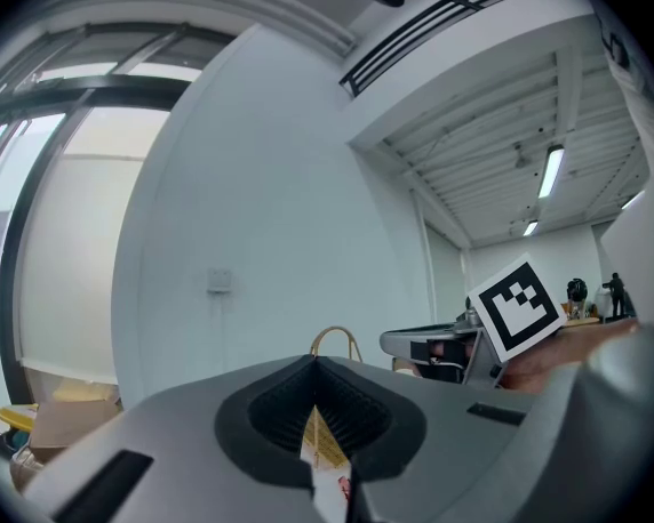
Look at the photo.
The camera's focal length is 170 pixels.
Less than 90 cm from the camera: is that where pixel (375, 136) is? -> No.
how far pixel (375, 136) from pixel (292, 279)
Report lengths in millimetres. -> Around 1357 mm.
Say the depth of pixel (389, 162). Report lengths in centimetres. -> 161.0 cm, roughly.
